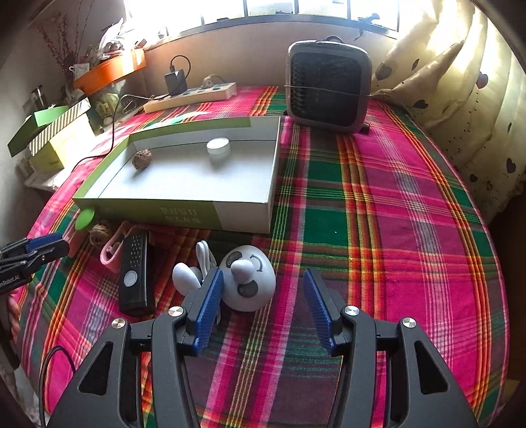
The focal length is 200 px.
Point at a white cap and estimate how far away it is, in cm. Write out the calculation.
Location: (218, 146)
Edges: (206, 148), (229, 144)
Size in the image = sqrt((229 - 206)**2 + (148 - 144)**2) = 23 px
Physical size ~ 2.6 cm
Distance from the camera = focal length * physical size / size in the image = 200 * 2.6 / 23 = 22.6 cm
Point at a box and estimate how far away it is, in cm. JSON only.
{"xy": [185, 189], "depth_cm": 20.1}
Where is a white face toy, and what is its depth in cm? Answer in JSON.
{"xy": [249, 275], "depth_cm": 11.6}
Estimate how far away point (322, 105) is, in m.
0.229
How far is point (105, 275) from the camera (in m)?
0.143
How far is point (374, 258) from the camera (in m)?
0.138
